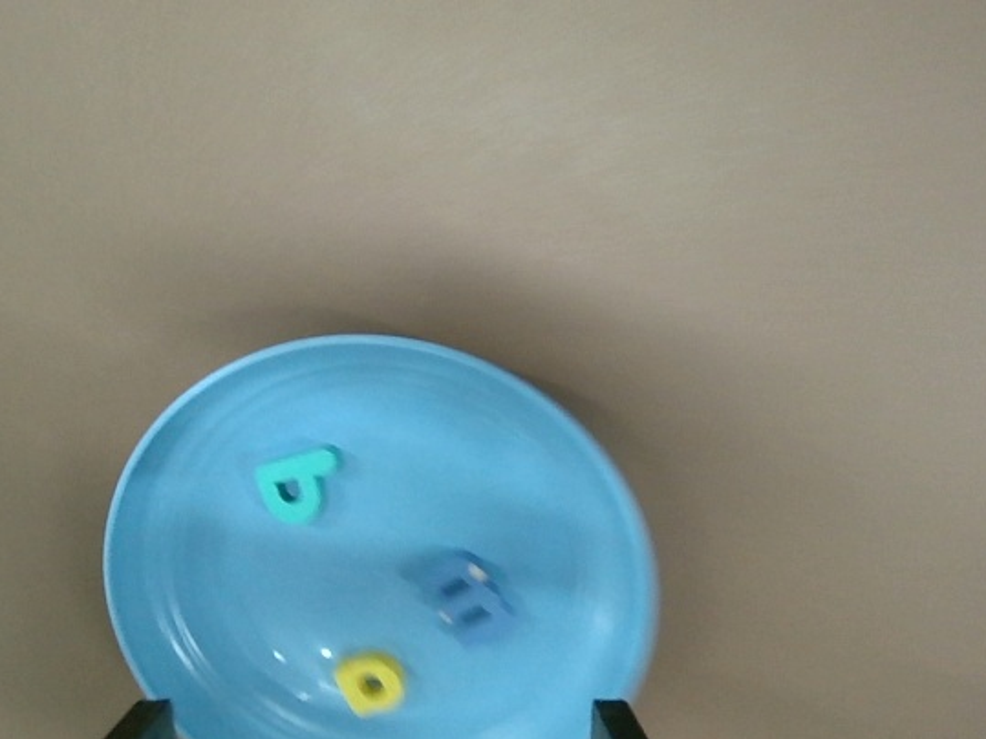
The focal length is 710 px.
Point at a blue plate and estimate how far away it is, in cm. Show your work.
Location: (244, 604)
Edges: (107, 580), (653, 580)
Size in the image = 653 - 107 = 546 px
Physical size ≈ 19.5 cm
Depth = focal length × physical size / size in the image = 710 × 19.5 / 546 = 25.4 cm
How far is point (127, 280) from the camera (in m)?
0.25
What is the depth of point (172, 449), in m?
0.25
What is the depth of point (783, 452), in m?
0.25
